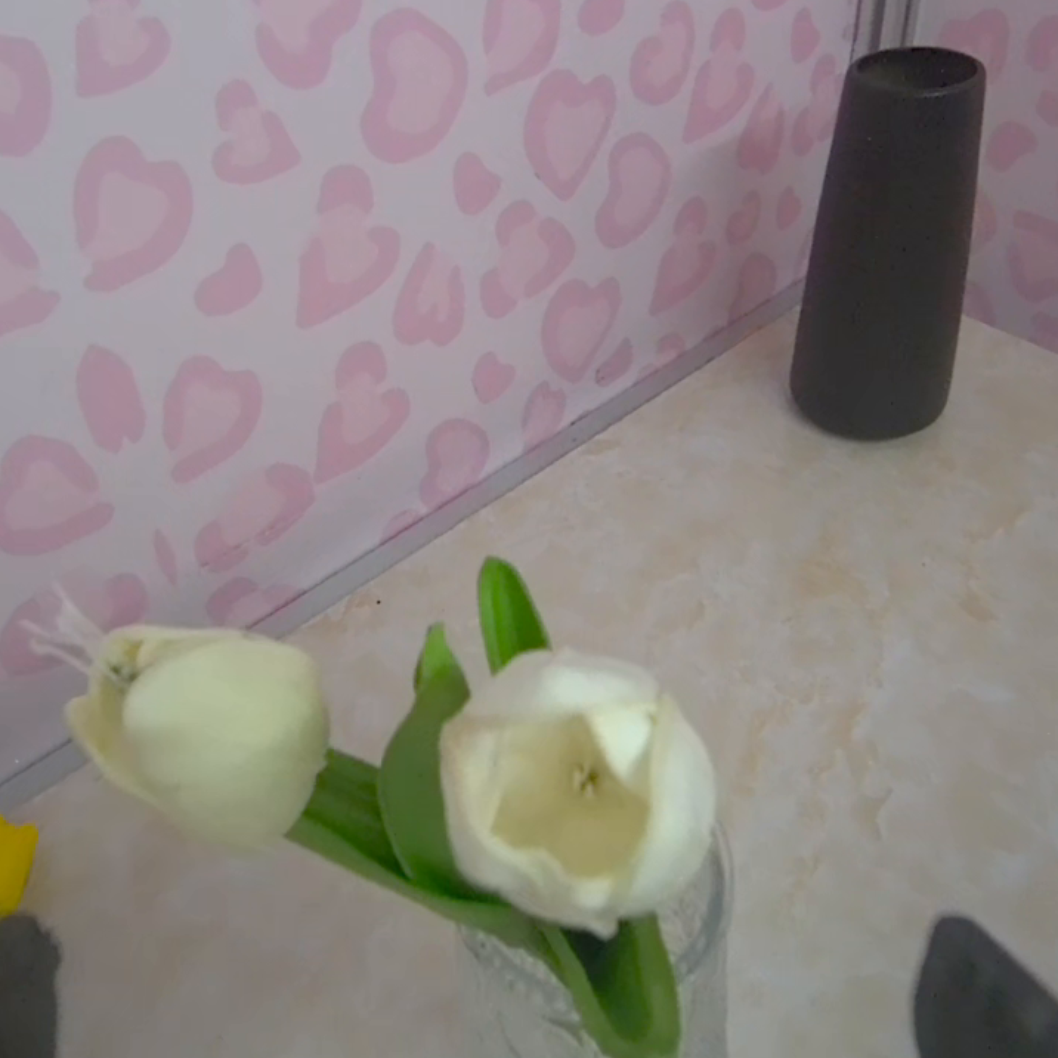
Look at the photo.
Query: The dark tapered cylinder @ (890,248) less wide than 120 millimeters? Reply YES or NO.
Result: YES
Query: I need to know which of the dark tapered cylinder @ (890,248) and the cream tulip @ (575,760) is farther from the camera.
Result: the dark tapered cylinder
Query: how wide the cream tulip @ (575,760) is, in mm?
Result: 30 millimeters
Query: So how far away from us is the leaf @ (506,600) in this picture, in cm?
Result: 19.8 centimeters
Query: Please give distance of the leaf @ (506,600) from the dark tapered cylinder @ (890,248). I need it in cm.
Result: 45.3 centimeters
